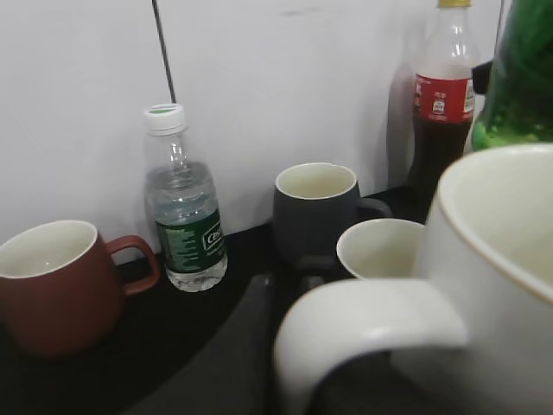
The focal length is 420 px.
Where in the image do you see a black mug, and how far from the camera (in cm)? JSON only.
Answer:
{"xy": [315, 212], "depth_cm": 38.3}

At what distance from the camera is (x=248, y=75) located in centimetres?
42.0

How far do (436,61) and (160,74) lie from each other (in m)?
0.280

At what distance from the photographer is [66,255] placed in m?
0.367

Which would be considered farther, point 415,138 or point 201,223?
point 415,138

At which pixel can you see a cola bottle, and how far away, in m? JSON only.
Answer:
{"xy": [440, 104], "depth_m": 0.446}

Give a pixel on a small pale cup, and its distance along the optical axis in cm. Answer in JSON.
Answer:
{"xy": [380, 245], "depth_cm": 33.3}

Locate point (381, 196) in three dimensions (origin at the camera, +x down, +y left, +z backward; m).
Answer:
(0.005, -0.131, -0.531)

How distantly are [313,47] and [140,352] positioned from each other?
32.4cm

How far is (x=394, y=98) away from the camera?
496mm

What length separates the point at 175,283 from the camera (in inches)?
15.51

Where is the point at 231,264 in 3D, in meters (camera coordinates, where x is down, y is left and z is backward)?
(0.072, 0.046, -0.428)

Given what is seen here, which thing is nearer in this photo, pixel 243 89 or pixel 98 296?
pixel 98 296

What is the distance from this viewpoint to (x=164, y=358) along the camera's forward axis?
0.327 meters

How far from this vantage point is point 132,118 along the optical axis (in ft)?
1.292

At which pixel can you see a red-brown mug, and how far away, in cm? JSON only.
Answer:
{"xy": [47, 285], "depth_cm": 30.8}

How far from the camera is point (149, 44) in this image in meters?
0.375

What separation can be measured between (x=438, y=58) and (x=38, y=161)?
0.399 m

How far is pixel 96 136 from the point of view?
0.388 meters

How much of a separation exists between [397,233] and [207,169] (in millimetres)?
171

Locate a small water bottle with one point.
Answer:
(182, 217)

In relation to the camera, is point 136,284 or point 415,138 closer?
point 136,284

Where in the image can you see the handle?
(363, 320)
